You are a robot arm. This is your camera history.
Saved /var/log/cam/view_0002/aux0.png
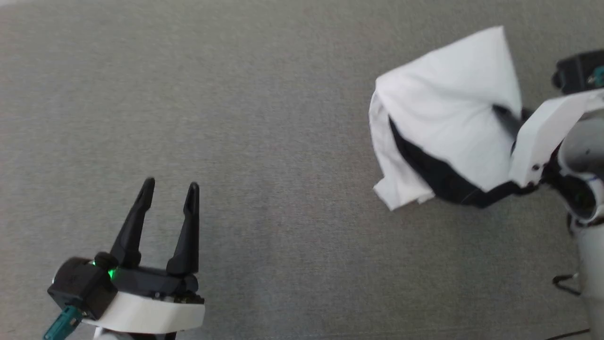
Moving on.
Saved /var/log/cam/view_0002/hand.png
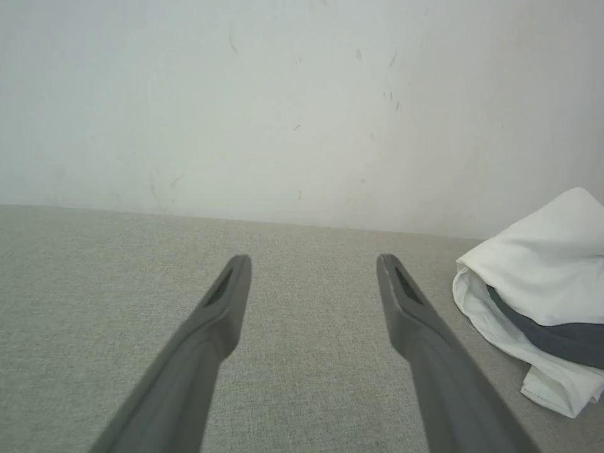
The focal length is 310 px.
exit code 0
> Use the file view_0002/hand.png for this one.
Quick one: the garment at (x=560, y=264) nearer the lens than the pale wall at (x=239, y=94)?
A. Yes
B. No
A
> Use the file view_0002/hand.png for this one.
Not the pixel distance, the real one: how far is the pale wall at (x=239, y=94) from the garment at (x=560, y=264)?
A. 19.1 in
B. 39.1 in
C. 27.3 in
A
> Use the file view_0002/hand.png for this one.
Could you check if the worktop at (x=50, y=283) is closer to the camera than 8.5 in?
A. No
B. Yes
A
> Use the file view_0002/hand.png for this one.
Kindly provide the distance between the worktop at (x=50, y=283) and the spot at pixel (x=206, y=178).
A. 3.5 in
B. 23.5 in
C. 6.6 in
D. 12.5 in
D
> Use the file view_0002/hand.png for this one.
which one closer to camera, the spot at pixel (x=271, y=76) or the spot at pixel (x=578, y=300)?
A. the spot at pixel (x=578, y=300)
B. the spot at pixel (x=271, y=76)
A
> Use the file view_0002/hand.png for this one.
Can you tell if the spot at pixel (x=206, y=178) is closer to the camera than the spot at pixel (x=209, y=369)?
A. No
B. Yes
A
